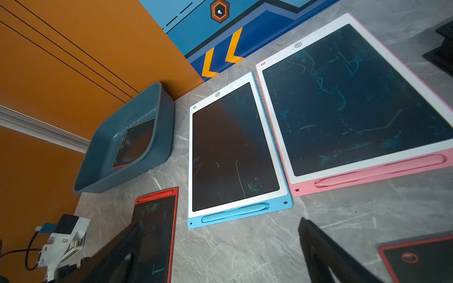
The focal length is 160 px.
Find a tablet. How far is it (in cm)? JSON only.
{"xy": [238, 187], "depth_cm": 27.7}
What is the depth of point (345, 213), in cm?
19.2
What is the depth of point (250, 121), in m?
0.320
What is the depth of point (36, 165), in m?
0.571
